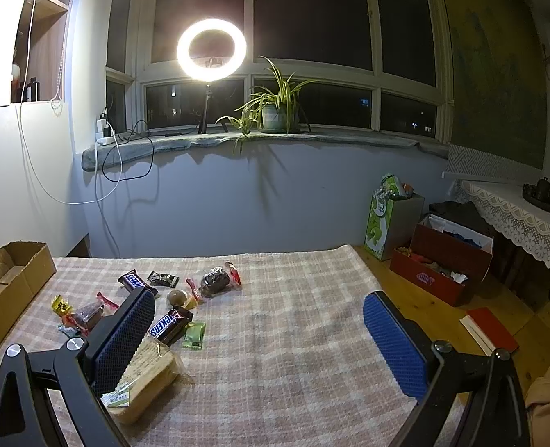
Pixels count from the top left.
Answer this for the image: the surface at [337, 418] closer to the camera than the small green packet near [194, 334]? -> Yep
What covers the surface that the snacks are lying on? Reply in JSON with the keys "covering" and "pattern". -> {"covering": "cloth", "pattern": "plaid"}
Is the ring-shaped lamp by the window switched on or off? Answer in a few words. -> Switched on
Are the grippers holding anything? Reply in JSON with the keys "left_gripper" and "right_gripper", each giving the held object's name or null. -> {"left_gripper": null, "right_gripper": null}
